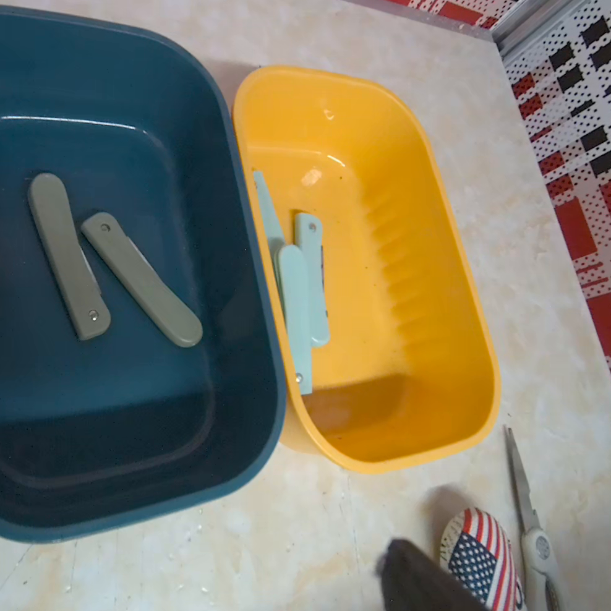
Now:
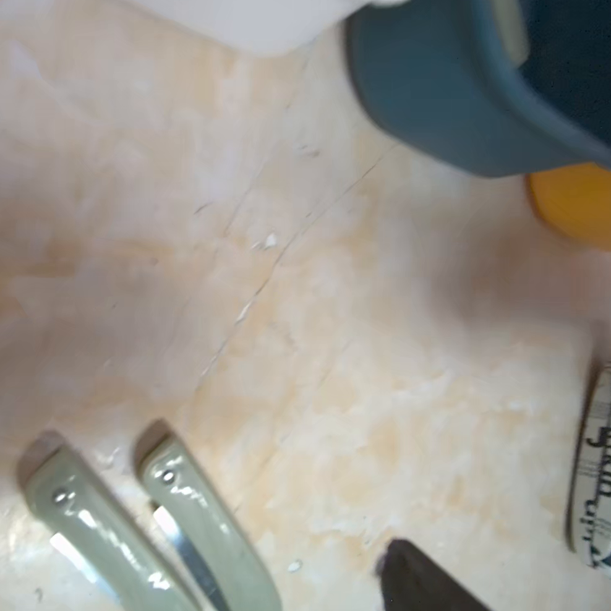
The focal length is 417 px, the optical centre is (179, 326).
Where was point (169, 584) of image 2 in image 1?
out of view
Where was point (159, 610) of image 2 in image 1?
out of view
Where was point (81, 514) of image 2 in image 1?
out of view
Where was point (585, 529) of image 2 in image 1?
out of view
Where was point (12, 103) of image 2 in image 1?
out of view
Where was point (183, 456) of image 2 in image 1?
out of view
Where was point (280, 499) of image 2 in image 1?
out of view
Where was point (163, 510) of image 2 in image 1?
out of view
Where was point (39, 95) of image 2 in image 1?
out of view
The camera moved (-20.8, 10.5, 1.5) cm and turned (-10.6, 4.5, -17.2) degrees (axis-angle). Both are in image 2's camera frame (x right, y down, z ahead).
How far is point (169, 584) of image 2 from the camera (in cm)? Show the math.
Match in image 1: out of view, so can't triangulate
Estimated depth ≈ 15.6 cm
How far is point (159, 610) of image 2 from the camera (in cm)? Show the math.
Match in image 1: out of view, so can't triangulate
Estimated depth ≈ 15.4 cm
